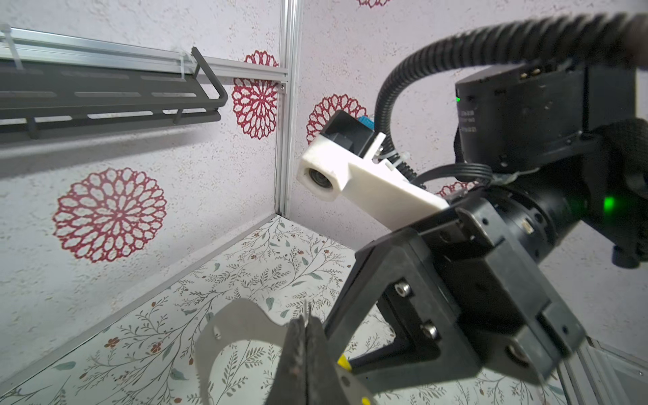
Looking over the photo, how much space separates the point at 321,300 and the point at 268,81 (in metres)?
0.552

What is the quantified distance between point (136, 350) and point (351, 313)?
1.458 feet

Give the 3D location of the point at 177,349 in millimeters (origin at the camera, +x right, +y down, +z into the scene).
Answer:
(-218, 239, 390)

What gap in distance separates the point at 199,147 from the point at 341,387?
548mm

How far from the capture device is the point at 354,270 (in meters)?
0.141

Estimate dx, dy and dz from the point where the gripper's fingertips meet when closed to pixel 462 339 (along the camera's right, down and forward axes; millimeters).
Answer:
(76, 11, 13)

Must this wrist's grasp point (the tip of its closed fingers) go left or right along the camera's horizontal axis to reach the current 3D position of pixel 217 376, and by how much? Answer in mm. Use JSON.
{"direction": "left", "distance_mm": 136}

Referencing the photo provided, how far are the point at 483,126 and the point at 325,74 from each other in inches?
22.20

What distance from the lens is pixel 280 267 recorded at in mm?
577

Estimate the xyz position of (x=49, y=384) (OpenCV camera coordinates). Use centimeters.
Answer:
(-37.3, 25.4, 33.0)

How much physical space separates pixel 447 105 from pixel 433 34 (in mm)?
136

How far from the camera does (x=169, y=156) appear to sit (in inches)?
18.44

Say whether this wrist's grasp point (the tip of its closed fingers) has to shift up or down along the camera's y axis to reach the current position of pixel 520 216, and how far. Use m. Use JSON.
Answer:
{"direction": "up", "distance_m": 0.042}

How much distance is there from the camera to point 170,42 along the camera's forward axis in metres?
0.409

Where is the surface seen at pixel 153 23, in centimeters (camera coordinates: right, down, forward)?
(-25.1, -27.8, 38.0)

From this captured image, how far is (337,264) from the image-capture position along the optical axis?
607mm

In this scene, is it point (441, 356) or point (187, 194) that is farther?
point (187, 194)

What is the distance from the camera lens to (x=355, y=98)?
59.4cm

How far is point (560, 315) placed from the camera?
9.2 cm

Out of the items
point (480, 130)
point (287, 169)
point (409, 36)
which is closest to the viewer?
point (480, 130)

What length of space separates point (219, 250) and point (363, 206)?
1.781 ft

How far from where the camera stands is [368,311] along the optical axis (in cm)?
11.6

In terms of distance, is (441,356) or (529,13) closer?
(441,356)

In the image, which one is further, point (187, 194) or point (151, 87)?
point (187, 194)

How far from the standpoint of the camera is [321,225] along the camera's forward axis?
790mm

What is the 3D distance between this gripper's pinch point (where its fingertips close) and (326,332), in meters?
0.029

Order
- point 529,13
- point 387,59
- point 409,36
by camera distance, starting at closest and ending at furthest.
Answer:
point 529,13
point 409,36
point 387,59
